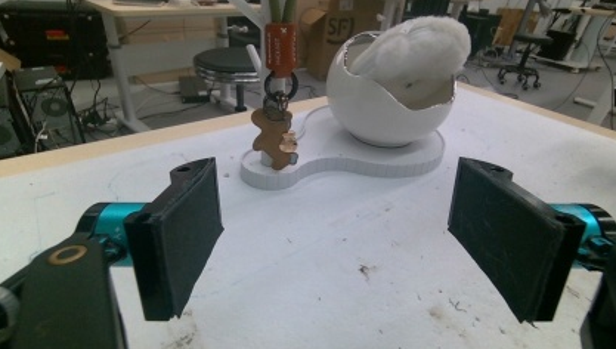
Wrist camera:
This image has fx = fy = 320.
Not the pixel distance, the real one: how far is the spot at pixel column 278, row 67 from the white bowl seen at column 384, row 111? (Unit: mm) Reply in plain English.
The distance from the spot at pixel column 278, row 67 to the white bowl seen at column 384, row 111 is 113 millimeters.
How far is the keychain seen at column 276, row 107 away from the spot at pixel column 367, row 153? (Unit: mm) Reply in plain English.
Measured in 3D, the distance from the keychain seen at column 276, row 107 to the spot at pixel column 367, row 153 is 118 millimeters.
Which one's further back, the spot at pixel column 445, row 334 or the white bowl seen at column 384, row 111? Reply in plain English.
Of the spot at pixel column 445, row 334 and the white bowl seen at column 384, row 111, the one sitting further away is the white bowl seen at column 384, row 111.
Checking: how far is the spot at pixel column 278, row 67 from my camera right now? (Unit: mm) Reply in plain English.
The picture puts the spot at pixel column 278, row 67 at a depth of 248 millimeters.
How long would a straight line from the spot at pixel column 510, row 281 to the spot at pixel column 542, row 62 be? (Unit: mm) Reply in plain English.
The direct distance between the spot at pixel column 510, row 281 and the spot at pixel column 542, row 62 works out to 4621 millimeters.
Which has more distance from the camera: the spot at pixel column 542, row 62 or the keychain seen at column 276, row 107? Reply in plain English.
Between the keychain seen at column 276, row 107 and the spot at pixel column 542, row 62, the greater distance from the camera belongs to the spot at pixel column 542, row 62.
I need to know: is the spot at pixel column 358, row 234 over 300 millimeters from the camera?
no
